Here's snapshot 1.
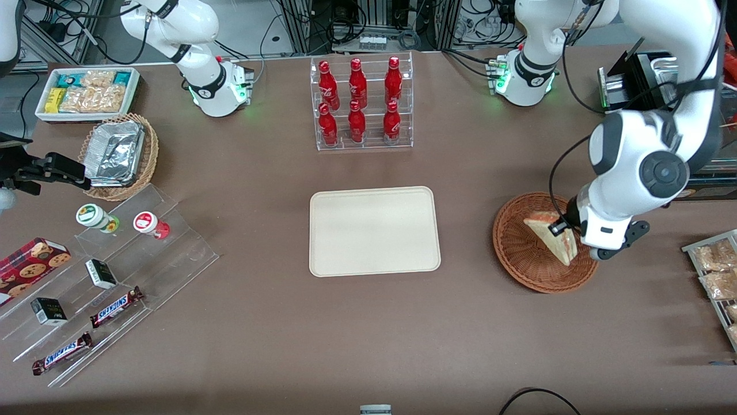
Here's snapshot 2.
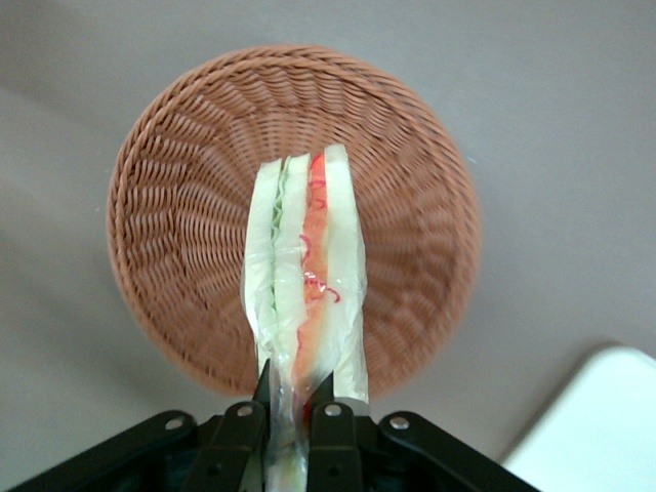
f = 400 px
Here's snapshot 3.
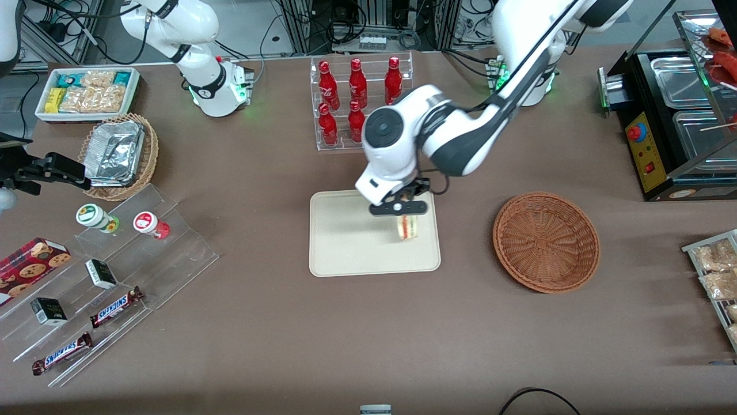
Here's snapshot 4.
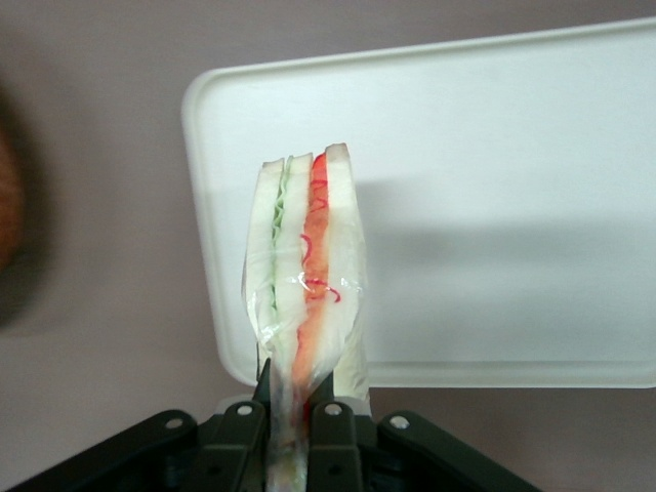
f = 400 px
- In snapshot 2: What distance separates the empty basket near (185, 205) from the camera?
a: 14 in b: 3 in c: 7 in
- a
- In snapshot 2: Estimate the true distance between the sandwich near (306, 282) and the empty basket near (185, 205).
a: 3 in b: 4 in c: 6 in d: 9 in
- d
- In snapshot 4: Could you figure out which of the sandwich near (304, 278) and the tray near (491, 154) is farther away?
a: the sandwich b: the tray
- b
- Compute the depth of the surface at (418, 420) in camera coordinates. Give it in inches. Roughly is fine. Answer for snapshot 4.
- 4 in
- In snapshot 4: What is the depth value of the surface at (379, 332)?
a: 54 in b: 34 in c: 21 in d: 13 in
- d
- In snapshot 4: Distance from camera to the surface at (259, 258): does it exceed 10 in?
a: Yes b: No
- b
